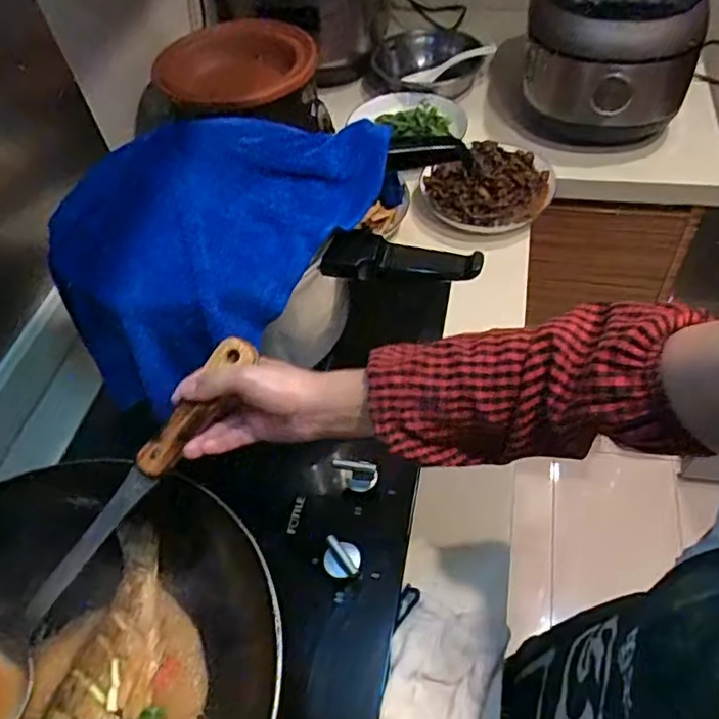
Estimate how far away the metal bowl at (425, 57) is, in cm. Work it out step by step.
Edge pixels: (371, 57), (482, 68)
True span ≈ 19.8 cm
Apparent span = √((482 − 371)² + (68 − 57)²) = 112 px
Focal length ≈ 610 px
Depth = focal length × true span / apparent span = 610 × 19.8 / 112 = 107.8 cm
